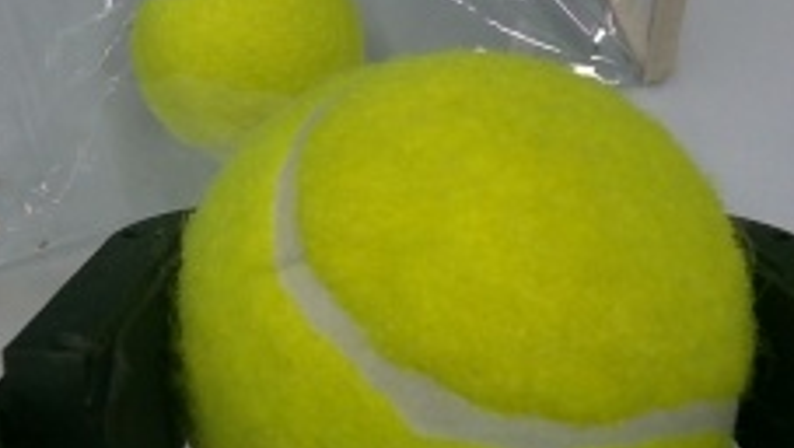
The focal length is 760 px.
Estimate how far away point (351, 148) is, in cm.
7.7
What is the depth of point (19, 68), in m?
0.25
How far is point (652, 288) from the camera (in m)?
0.07
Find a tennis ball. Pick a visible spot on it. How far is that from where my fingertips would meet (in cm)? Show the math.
Where the fingertips would meet: pixel (443, 260), depth ≈ 11.2 cm
Tennis ball: pixel (470, 330), depth ≈ 6.5 cm
Forward = object depth − fingertip depth = 6.5 − 11.2 = -4.7 cm
Right of the fingertips ≈ -0.1 cm
Down from the fingertips ≈ 0.3 cm
Straight-line distance = √(forward² + right² + down²) = √((-4.7)² + (-0.1)² + 0.3²) = 4.7 cm
